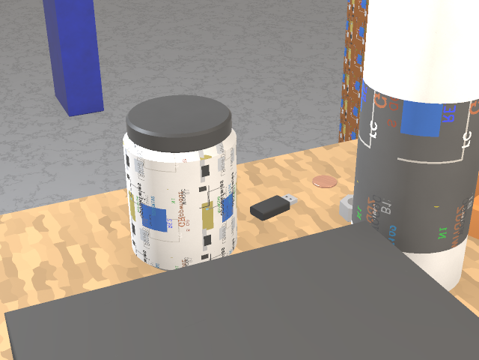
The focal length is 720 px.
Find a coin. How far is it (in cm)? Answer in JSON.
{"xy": [324, 181], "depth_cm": 69.3}
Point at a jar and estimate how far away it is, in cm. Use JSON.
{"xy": [181, 181], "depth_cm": 52.0}
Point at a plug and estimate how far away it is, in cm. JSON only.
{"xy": [272, 206], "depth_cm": 63.9}
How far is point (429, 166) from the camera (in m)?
0.483
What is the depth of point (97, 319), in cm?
42.8
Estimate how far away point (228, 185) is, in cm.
54.6
